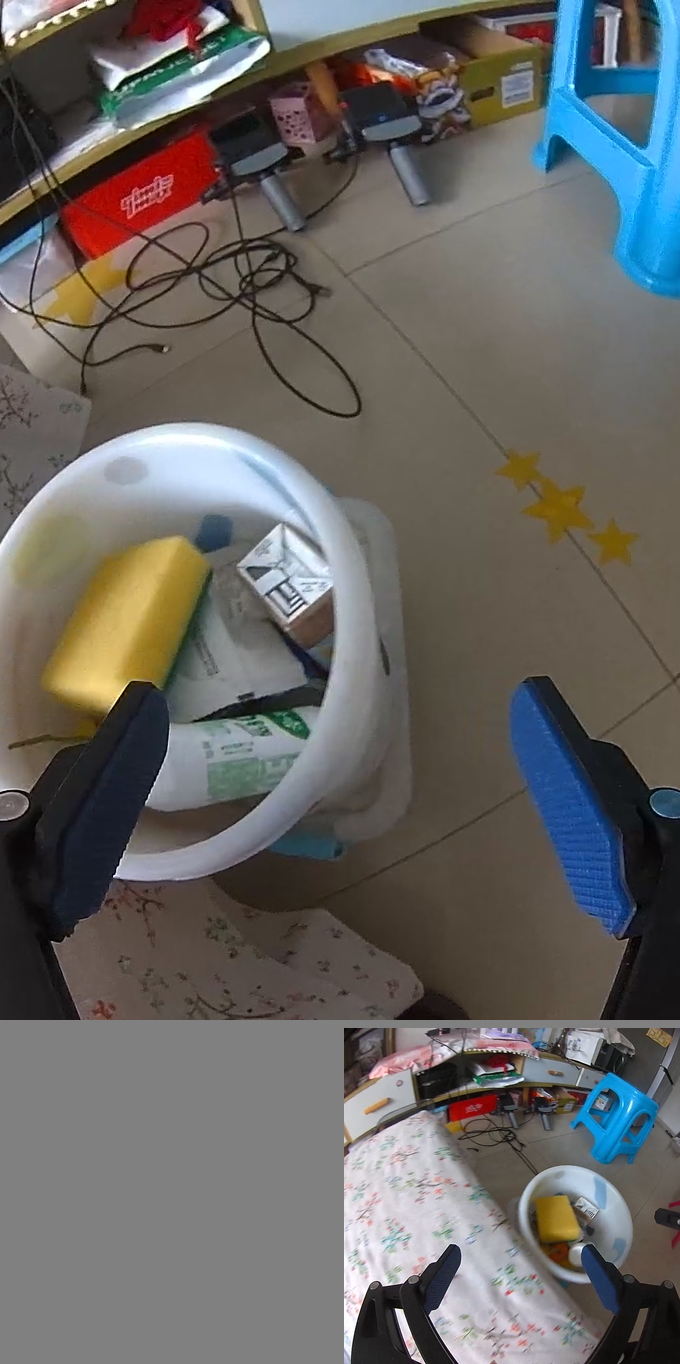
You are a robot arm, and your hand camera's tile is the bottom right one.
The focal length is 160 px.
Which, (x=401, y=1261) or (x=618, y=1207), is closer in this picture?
(x=401, y=1261)

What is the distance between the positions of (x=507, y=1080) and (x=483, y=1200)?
0.773 meters

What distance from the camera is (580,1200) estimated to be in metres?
0.297

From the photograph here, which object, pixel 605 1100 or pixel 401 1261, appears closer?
pixel 401 1261

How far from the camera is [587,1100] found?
756 mm

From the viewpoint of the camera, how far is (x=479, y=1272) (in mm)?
152

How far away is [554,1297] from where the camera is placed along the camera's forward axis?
0.143 m

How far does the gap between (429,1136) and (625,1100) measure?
0.835m

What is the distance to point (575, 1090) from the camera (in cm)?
99.0

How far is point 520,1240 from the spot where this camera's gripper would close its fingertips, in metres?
0.052

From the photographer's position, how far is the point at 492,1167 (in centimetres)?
67.1

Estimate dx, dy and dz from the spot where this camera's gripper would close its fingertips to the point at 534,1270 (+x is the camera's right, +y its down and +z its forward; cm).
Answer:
(1.5, 4.2, 3.0)

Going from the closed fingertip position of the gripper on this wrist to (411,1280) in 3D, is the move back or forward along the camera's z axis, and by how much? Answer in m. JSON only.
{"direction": "back", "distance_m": 0.065}

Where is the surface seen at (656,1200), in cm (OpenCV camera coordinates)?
(95.5, 2.1, 72.7)

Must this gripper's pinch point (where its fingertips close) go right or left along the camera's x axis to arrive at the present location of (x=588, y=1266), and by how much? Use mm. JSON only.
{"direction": "right", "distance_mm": 41}

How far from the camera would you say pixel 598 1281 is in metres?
0.071

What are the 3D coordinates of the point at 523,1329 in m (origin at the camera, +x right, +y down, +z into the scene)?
(0.009, 0.137, 0.121)

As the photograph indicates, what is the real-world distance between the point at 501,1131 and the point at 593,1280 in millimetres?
837

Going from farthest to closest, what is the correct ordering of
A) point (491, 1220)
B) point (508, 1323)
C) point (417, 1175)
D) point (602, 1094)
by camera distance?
point (602, 1094) > point (417, 1175) > point (491, 1220) > point (508, 1323)

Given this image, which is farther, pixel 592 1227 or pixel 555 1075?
pixel 555 1075

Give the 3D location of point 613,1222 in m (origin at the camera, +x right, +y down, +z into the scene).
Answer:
(0.191, 0.049, 0.253)

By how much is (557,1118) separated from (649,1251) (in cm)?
99.1

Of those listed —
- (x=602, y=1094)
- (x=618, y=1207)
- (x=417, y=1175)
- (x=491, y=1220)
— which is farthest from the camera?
(x=602, y=1094)

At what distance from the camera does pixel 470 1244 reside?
0.548 ft

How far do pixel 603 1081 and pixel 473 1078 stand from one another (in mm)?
710

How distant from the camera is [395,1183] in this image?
0.644ft

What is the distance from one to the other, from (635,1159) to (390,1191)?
1.357 metres
